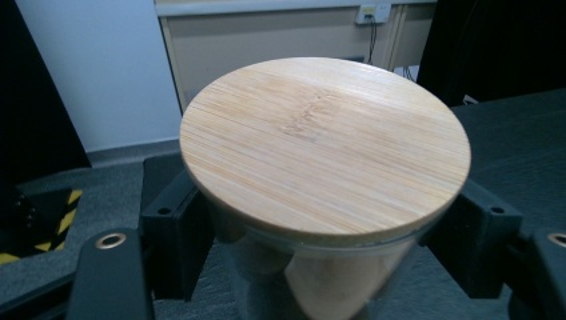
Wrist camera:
**What's the camera's distance to the round bamboo lid located at 325,148? Use a full sentence.**
The camera is separated from the round bamboo lid located at 325,148 by 0.069 m.

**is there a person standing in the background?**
no, there's nobody in view.

**For this image, determine the depth of the point at 15,96. Use a full sentence.**
The point at 15,96 lies at roughly 1.045 m from the camera.

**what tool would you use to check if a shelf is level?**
a spirit level

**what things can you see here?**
i can see a clear jar with a wooden lid, black gripper jaws, striped tape, a pale wall and a socket with cables.

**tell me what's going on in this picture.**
a clear container with a round wooden top is right in front of the camera, between the black jaws of a gripper. behind it there's a dark grey surface, a pale wall and a socket with cables. some yellow and black striped tape shows on the left.

**So how far away from us is the point at 128,132 in this picture? Use a full sentence.**
In this image, the depth of the point at 128,132 is roughly 1.520 m.

